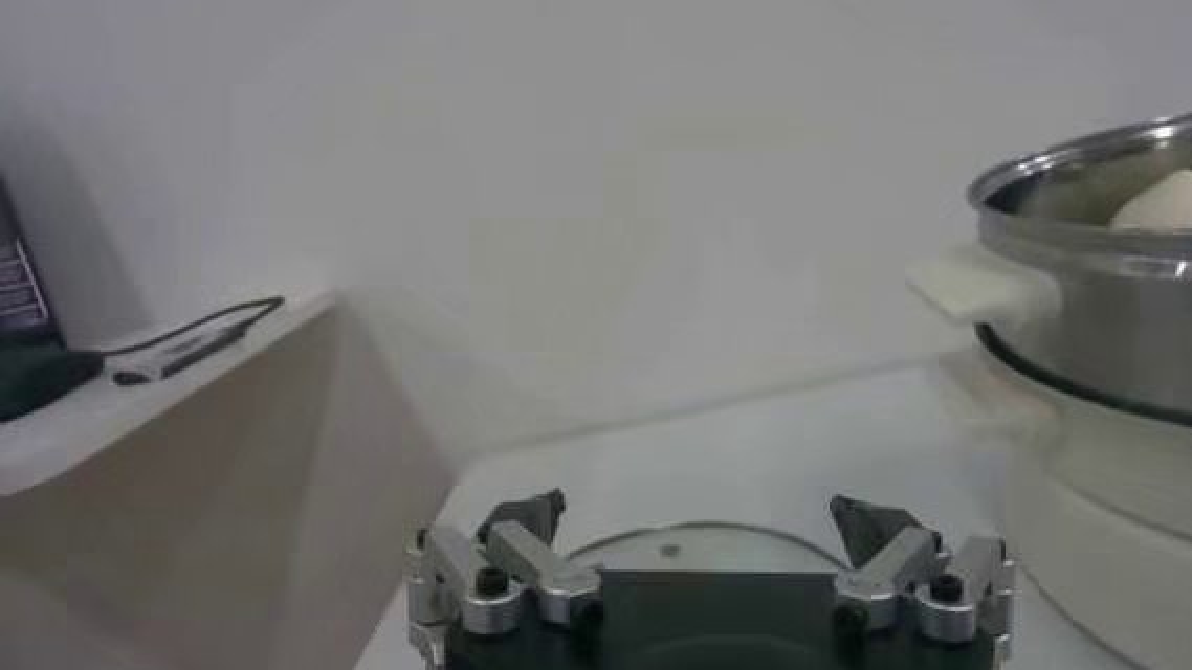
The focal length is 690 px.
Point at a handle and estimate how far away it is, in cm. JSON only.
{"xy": [985, 289], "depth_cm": 30.2}
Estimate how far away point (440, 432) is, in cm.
71.8
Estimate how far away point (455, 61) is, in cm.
59.9
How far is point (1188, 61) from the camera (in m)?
0.59
